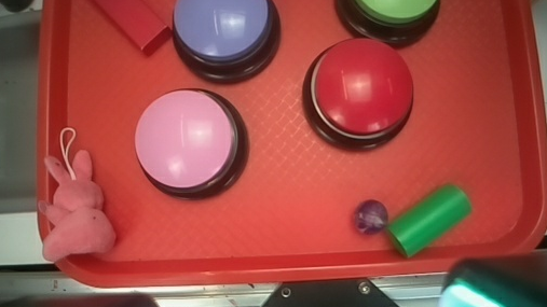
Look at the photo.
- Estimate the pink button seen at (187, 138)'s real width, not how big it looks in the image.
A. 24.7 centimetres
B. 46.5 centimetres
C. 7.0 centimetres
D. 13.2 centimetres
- C. 7.0 centimetres
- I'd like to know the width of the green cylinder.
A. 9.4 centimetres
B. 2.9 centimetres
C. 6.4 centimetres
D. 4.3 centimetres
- B. 2.9 centimetres
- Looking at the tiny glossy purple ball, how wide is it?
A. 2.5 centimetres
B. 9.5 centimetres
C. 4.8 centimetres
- A. 2.5 centimetres
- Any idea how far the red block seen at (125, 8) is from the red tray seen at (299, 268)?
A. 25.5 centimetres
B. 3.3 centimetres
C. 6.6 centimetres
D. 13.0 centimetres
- A. 25.5 centimetres
